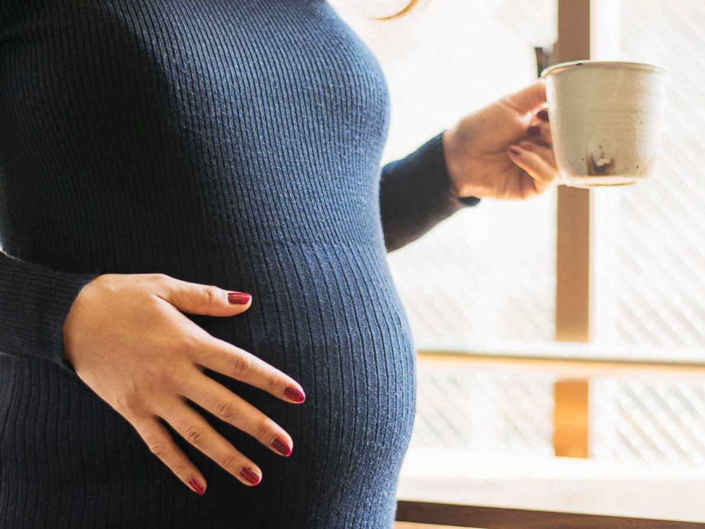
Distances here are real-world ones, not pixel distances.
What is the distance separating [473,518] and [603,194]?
2.21 feet

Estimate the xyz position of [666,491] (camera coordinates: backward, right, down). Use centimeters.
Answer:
(-88, 38, 28)

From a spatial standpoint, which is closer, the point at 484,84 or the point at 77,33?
the point at 77,33

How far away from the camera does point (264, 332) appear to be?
0.50 meters

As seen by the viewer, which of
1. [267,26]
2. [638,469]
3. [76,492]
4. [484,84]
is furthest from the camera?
[484,84]

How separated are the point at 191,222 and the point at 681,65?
3382mm

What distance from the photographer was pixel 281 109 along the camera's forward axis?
561 millimetres

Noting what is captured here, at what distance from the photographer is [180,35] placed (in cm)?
53

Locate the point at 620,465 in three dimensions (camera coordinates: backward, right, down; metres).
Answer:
(-1.04, 0.38, 0.29)

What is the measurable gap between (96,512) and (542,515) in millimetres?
504

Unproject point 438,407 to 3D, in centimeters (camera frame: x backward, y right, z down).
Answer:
(-370, 44, 74)

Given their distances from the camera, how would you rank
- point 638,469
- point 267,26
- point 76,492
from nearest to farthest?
1. point 76,492
2. point 267,26
3. point 638,469

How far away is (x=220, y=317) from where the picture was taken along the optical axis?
49 cm

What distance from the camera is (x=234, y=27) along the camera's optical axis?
0.57 metres

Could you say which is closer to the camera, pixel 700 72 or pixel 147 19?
pixel 147 19

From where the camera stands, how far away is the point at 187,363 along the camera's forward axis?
0.44 meters

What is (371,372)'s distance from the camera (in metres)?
0.54

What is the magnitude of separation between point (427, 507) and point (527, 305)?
9.37 ft

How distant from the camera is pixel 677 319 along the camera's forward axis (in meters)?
3.30

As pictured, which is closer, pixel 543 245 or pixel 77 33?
pixel 77 33

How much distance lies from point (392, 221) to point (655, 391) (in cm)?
289

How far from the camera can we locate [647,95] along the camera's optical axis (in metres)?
0.62

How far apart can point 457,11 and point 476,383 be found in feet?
6.02
